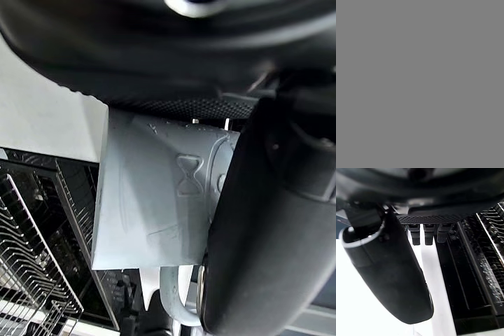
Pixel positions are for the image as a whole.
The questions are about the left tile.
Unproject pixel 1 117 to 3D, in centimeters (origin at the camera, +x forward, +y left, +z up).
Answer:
(24.3, 17.2, 5.2)

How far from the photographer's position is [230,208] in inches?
2.18

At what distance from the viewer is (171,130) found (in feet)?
0.253

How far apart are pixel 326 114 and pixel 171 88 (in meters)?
0.035

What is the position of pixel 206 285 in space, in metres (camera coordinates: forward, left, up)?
(0.066, -0.013, -0.039)

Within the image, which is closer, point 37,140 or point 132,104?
point 132,104

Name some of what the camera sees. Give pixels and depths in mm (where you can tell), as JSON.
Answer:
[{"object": "dishwasher rack", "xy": [6, 241]}, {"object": "pale cup", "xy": [149, 203], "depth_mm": 79}, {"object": "white bench", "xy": [16, 105]}]

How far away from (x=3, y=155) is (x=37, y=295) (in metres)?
0.416

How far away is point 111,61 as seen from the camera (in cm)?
4.7

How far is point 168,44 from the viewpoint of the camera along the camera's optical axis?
0.137ft

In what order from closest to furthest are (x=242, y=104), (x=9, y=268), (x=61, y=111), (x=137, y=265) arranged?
(x=242, y=104), (x=137, y=265), (x=61, y=111), (x=9, y=268)

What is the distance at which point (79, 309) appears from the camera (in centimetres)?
56.7

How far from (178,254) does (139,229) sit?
18mm

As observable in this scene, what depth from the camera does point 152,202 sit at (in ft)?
0.260

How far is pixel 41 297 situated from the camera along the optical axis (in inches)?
21.10

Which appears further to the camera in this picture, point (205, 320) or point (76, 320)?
point (76, 320)

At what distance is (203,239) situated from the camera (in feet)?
0.257

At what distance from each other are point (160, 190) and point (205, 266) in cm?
3.3
